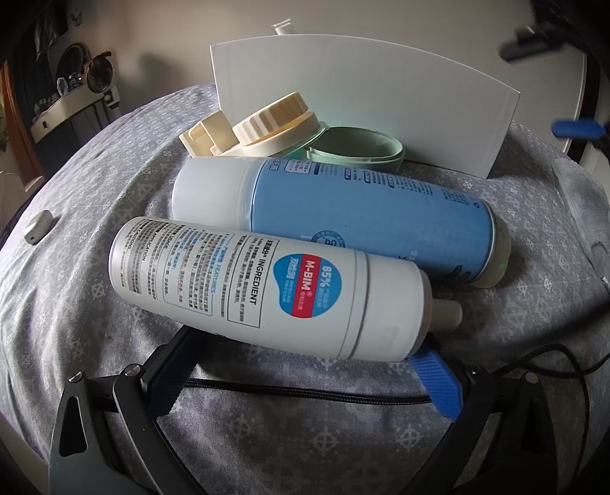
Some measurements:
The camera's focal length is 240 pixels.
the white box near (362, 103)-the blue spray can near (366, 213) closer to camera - The blue spray can.
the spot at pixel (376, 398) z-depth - 8.6 cm.
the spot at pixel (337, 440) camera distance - 7.5 cm.
